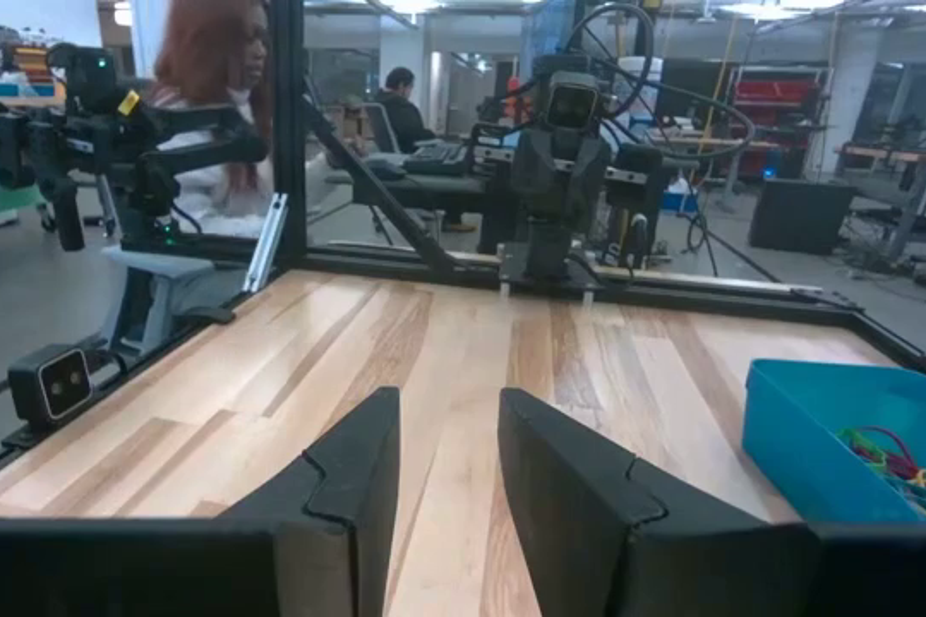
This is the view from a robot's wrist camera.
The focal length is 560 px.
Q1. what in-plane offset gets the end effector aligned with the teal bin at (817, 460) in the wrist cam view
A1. right: 9.7 inches, down: 5.8 inches

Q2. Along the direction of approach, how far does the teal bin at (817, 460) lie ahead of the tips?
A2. 7.4 inches

